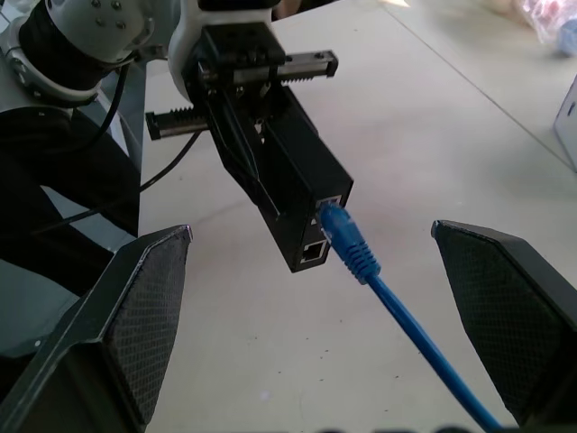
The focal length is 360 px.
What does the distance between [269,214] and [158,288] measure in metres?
0.076

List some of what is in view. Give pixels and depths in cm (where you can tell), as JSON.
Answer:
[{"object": "small black box", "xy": [303, 186], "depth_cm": 12.6}, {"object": "blue Ethernet cable", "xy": [397, 317]}, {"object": "pale table", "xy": [433, 136]}]

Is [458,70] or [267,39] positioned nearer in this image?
[267,39]

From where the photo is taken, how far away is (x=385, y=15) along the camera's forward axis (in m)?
0.543

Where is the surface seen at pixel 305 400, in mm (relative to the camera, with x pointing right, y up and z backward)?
(13, -114, -218)

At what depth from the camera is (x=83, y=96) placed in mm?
256

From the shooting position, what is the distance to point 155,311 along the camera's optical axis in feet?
0.247

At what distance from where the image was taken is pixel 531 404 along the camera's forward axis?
2.53 inches

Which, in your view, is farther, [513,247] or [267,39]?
[267,39]

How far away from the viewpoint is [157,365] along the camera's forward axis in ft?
0.245

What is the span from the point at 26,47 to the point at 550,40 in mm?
521

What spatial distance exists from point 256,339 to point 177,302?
16.2 centimetres

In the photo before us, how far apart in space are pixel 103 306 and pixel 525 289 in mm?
77

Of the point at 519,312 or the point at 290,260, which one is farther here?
the point at 290,260

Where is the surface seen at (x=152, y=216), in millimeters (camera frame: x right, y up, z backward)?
(-120, 0, -326)

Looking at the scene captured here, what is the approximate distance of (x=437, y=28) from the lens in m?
0.486

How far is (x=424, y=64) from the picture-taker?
1.437 feet

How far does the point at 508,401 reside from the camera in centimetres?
7.0
